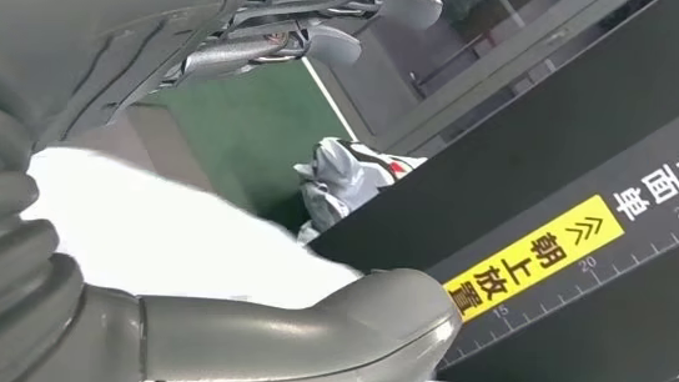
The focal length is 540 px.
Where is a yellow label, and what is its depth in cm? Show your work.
Position in the image: (582, 230)
Edge pixels: (522, 239), (545, 277)
Apparent span = sqrt((545 - 522)^2 + (277 - 239)^2) = 44 px
Real span: about 2.2 cm
Depth = focal length * real span / apparent span = 540 * 2.2 / 44 = 27.0 cm
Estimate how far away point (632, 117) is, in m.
0.255
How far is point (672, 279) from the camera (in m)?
0.252
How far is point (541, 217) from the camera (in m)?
0.271
